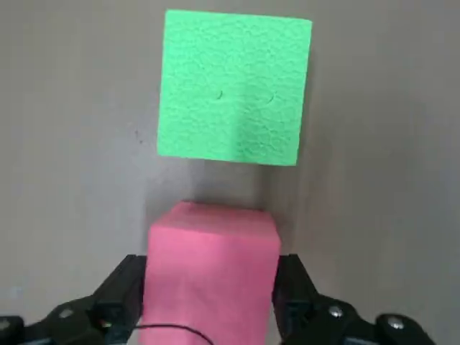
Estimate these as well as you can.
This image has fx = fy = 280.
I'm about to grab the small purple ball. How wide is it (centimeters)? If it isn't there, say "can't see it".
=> can't see it
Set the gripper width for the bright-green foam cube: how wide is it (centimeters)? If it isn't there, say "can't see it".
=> 5.9
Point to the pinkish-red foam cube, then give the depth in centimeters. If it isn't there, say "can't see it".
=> (213, 266), 12.2 centimeters
